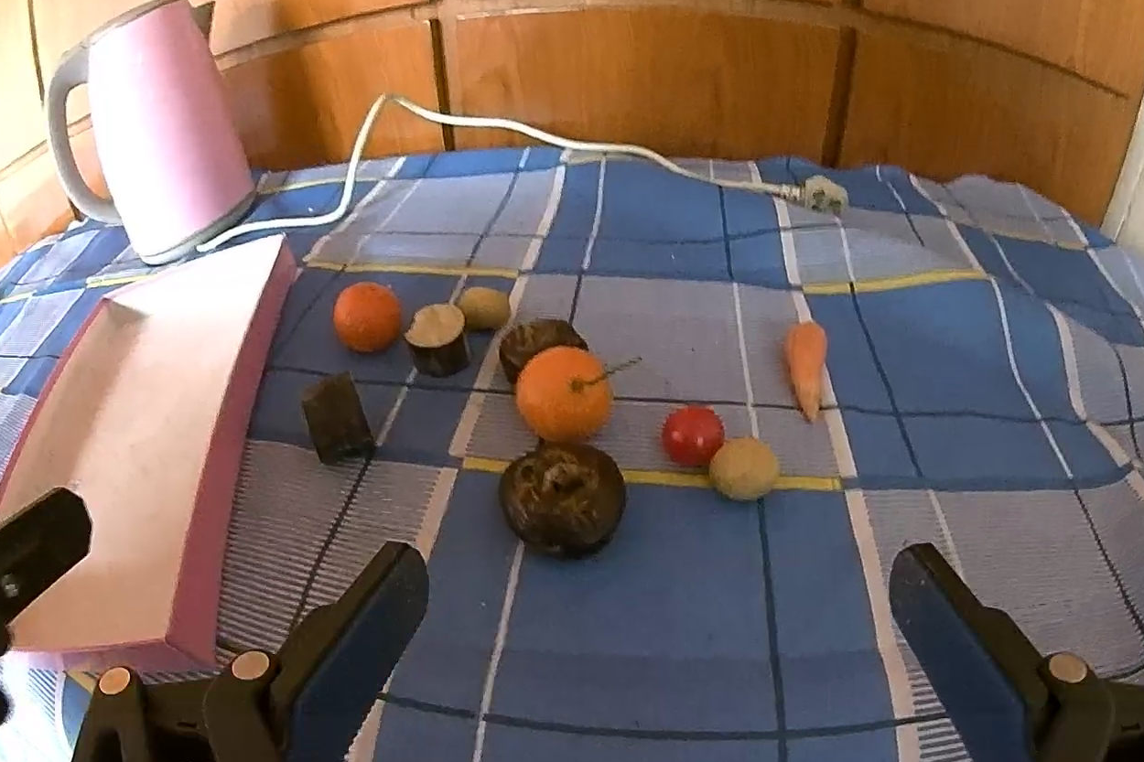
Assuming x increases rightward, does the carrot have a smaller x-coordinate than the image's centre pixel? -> no
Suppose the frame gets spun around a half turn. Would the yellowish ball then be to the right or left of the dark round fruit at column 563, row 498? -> left
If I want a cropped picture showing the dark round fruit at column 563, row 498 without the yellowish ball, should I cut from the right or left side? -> right
